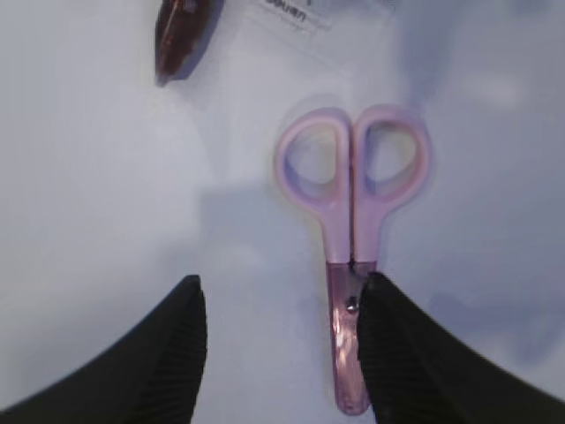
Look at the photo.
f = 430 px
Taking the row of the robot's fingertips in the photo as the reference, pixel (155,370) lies below it.
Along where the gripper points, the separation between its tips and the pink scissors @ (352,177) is 0.04 metres.
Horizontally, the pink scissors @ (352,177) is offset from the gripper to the right.
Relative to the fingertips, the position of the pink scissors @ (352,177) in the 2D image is higher.
